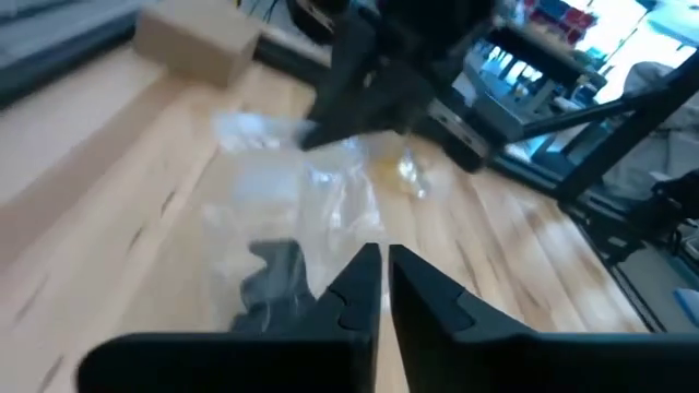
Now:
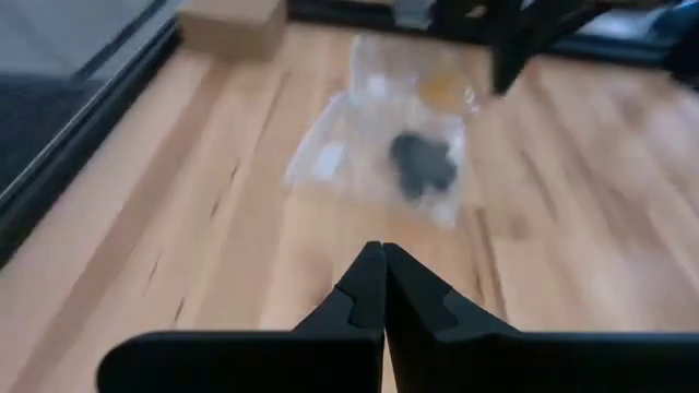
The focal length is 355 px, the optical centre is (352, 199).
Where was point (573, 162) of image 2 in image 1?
[497, 259]
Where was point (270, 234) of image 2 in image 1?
[204, 280]
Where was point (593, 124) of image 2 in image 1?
[509, 229]
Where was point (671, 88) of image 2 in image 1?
[558, 212]
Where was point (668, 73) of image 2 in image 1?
[556, 201]
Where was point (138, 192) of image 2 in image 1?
[31, 194]
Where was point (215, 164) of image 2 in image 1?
[148, 183]
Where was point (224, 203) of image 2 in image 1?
[151, 232]
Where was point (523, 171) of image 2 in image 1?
[458, 260]
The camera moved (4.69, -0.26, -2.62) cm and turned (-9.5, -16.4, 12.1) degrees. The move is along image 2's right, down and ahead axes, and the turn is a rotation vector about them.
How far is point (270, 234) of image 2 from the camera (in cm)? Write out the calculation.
In image 1: (204, 280)
Lens distortion: small
With the camera's turn undone = (204, 280) rotated by (9.5, 16.4, -12.1) degrees = (327, 233)
Disparity in x = 327 - 270 = 57 px
Pixels from centre = 327 - 352 = -25 px
Depth = (focal length × move right - pixels from centre × move ahead) / disparity = (355 × 4.69 - (-25) × (-2.62)) / 57 = (1664.95 - 65.5) / 57 = 1599.45 / 57 = 28.1 cm
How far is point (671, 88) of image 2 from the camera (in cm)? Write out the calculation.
In image 1: (558, 212)
Lens distortion: small
With the camera's turn undone = (558, 212) rotated by (9.5, 16.4, -12.1) degrees = (723, 80)
Disparity in x = 723 - 671 = 52 px
Pixels from centre = 723 - 352 = 371 px
Depth = (focal length × move right - pixels from centre × move ahead) / disparity = (355 × 4.69 - 371 × (-2.62)) / 52 = (1664.95 - (-972.02)) / 52 = 2636.97 / 52 = 50.7 cm
